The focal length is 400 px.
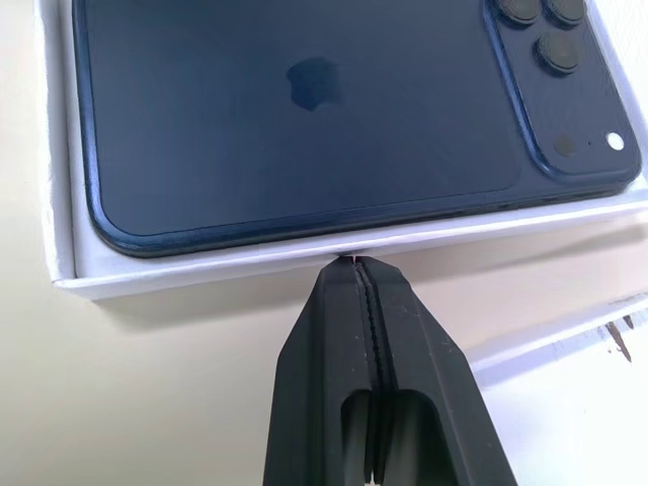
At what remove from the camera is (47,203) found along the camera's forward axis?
0.279 ft

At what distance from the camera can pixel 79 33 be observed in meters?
0.091

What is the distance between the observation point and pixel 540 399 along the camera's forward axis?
0.393ft

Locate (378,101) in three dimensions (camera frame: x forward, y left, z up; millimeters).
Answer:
(104, -16, 37)

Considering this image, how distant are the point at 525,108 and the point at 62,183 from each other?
125 millimetres

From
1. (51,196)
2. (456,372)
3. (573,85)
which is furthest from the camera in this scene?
(573,85)

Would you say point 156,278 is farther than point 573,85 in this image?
No

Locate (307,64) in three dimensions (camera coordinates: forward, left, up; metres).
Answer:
(0.101, 0.003, 0.045)

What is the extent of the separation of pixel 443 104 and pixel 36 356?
12.4 centimetres

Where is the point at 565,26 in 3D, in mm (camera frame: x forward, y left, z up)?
(129, -81, 71)

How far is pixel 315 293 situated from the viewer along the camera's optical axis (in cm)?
7.9

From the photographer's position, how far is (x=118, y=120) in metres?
0.089

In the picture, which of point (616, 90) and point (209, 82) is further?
point (616, 90)

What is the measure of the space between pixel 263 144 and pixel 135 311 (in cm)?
5.4

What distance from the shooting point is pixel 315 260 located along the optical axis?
99 mm

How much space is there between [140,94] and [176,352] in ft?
0.209

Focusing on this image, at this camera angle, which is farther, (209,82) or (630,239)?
(630,239)

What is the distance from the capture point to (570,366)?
0.411 ft

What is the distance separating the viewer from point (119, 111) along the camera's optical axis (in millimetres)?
89

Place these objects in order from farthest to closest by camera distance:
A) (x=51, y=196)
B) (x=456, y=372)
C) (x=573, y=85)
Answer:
(x=573, y=85), (x=51, y=196), (x=456, y=372)

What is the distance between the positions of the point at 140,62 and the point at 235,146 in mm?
30

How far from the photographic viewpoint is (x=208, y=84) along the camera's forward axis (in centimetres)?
9.4
